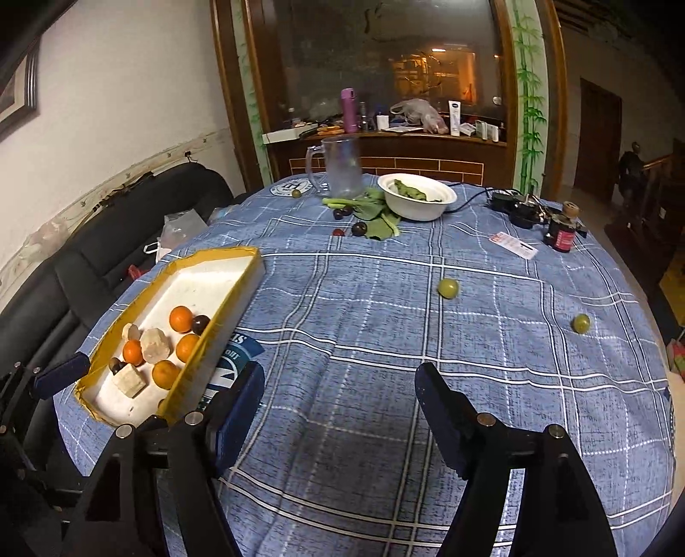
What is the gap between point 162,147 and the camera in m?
1.066

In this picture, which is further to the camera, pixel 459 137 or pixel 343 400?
pixel 459 137

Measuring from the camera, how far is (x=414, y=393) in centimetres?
21.5

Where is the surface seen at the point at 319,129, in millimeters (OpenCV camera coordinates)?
(-95, -820, 1109)

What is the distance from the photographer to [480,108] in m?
0.855

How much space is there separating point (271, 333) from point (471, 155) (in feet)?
3.590

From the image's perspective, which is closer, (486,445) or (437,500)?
(486,445)

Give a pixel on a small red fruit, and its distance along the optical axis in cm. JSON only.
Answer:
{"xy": [338, 232], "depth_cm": 42.8}

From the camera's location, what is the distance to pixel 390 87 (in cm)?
96.7

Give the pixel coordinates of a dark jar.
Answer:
[561,233]

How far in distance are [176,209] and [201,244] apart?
2.761ft

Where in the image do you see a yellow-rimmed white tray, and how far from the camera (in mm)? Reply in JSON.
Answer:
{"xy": [253, 256], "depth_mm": 367}

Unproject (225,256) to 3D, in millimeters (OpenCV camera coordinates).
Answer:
(-175, -60, 378)

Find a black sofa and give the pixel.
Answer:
[86,266]

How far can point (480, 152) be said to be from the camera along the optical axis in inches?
34.53

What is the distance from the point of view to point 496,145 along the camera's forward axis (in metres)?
0.825

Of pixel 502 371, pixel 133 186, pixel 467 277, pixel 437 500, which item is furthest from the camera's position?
pixel 133 186

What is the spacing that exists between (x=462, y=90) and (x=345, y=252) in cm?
114.6

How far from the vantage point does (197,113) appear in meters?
1.190

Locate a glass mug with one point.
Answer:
(340, 167)

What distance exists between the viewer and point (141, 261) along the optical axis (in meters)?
0.888

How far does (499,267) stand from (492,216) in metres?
0.209
